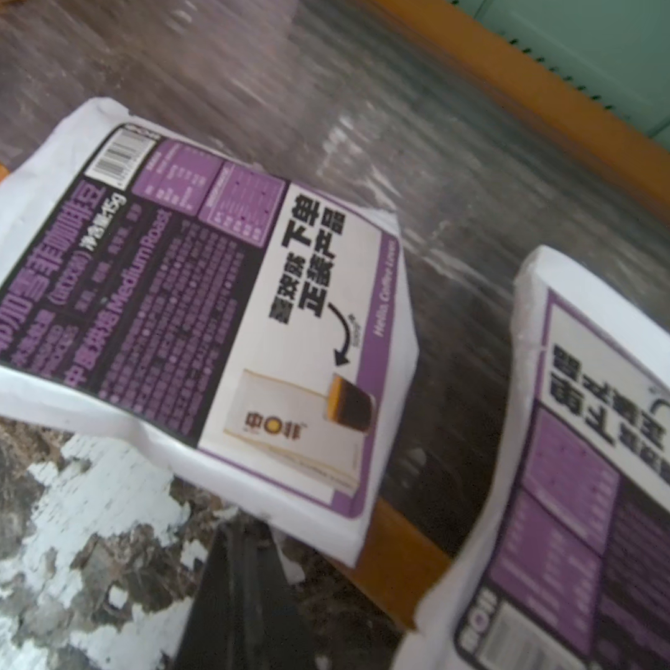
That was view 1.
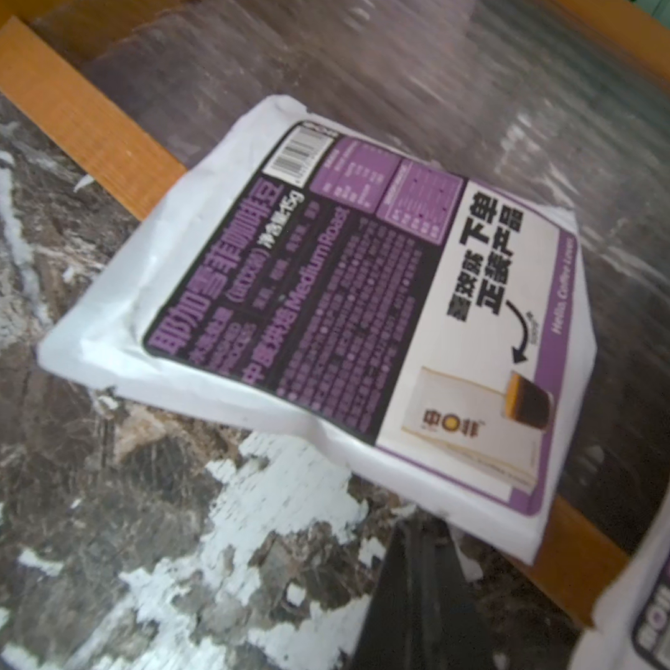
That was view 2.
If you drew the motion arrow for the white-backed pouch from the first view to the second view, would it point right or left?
right
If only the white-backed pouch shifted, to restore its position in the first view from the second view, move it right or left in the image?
left
